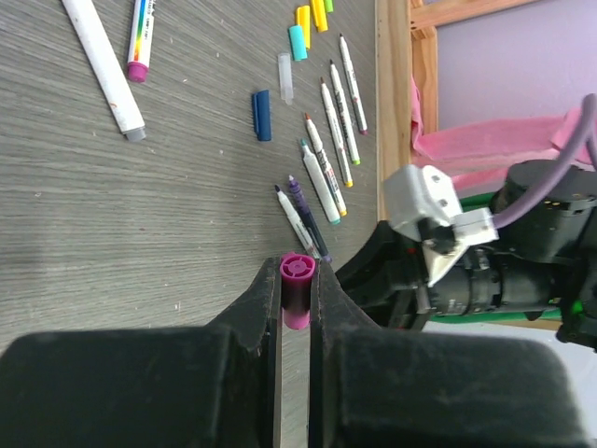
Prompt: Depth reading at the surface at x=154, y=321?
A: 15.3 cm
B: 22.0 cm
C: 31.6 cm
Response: B: 22.0 cm

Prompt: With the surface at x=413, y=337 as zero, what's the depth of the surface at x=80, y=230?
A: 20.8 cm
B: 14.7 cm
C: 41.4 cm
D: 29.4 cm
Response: B: 14.7 cm

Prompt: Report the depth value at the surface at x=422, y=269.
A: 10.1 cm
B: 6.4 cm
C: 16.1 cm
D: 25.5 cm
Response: D: 25.5 cm

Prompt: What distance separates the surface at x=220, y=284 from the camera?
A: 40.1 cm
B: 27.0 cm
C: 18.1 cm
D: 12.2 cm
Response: B: 27.0 cm

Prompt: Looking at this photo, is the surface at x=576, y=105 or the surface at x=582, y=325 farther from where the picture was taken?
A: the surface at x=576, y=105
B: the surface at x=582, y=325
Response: A: the surface at x=576, y=105

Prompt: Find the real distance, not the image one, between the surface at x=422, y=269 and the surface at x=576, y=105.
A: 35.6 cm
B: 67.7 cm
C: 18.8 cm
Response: B: 67.7 cm

